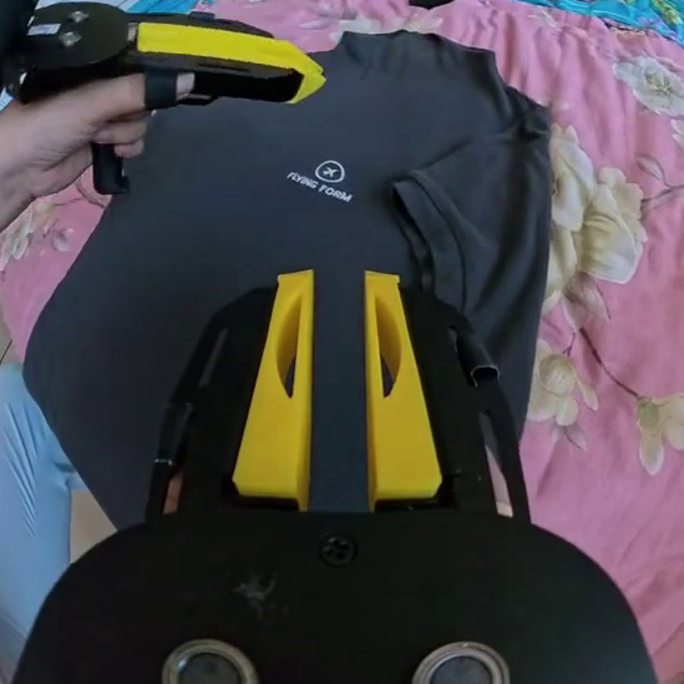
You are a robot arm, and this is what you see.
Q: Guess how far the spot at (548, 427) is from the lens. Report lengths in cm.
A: 18.2 cm
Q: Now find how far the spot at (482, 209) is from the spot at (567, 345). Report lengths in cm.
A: 11.3 cm
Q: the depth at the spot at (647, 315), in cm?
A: 17.9 cm
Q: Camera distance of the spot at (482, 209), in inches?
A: 9.0 in
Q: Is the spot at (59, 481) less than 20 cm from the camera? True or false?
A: False
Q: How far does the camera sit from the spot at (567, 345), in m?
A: 0.198 m
